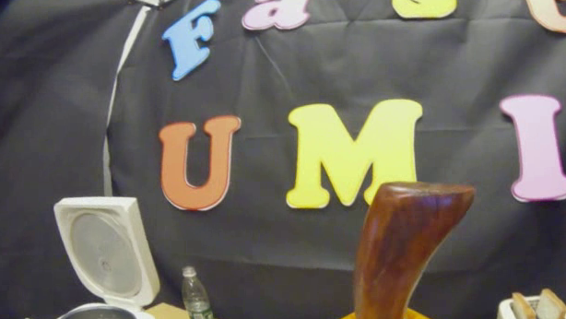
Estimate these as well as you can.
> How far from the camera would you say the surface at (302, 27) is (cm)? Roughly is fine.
about 86 cm
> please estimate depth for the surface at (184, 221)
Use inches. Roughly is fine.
about 35 in
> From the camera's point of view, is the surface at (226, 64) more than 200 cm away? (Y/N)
N
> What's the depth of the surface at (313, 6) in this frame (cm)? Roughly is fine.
about 86 cm
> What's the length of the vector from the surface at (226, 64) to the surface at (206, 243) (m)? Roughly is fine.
about 0.63 m
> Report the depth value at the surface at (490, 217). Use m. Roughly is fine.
about 0.55 m
